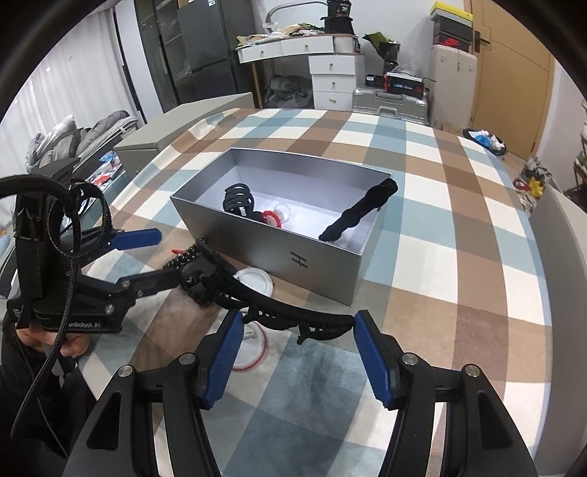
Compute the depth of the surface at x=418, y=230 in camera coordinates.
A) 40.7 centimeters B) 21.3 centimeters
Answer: B)
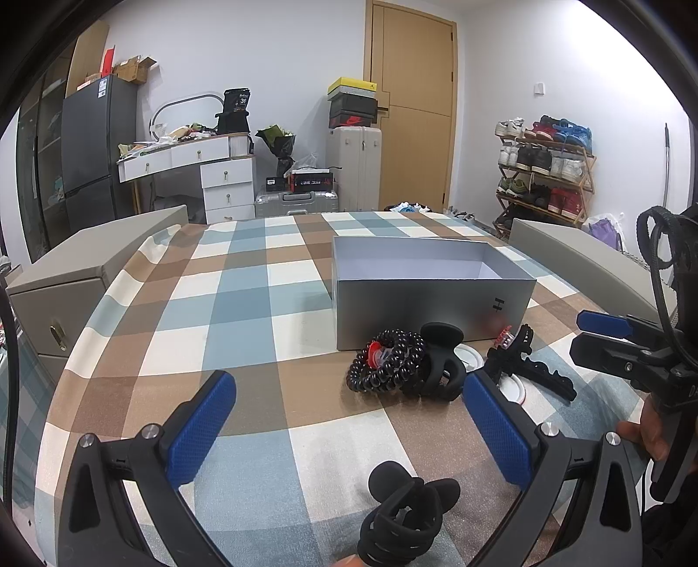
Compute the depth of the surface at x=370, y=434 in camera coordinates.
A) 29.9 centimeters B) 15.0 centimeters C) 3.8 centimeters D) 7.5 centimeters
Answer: B)
